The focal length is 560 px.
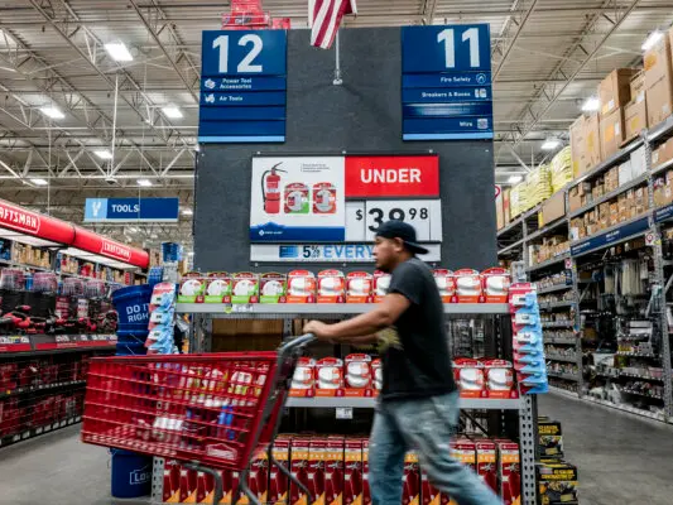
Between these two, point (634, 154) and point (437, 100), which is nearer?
point (437, 100)

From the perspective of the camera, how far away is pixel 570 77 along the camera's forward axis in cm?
1317

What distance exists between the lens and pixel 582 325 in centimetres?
988

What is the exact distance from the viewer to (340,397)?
316cm

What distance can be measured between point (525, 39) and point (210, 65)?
34.5 feet

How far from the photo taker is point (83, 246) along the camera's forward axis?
10551mm

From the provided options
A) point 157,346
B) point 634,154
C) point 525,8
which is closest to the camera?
point 157,346

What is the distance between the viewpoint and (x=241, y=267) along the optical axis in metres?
3.96

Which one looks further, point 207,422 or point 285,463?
point 285,463

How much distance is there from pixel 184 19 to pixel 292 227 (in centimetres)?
957

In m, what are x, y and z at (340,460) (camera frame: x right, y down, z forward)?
(0.02, 1.19, 3.20)

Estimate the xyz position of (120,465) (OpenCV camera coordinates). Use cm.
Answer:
(-136, 134, 349)

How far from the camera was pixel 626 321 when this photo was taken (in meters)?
8.54

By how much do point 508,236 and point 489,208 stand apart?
10.6 meters

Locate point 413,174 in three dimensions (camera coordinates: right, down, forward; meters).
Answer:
(0.54, -0.54, 3.92)

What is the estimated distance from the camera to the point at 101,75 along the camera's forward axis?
13251mm

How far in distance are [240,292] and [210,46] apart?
1.97m

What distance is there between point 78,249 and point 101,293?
2.83 metres

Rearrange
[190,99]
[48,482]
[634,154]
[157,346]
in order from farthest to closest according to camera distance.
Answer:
1. [190,99]
2. [634,154]
3. [48,482]
4. [157,346]

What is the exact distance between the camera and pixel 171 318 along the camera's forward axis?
3216mm

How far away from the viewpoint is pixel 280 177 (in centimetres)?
395

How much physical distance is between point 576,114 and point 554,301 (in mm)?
8671

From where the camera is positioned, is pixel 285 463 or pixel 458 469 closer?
pixel 458 469
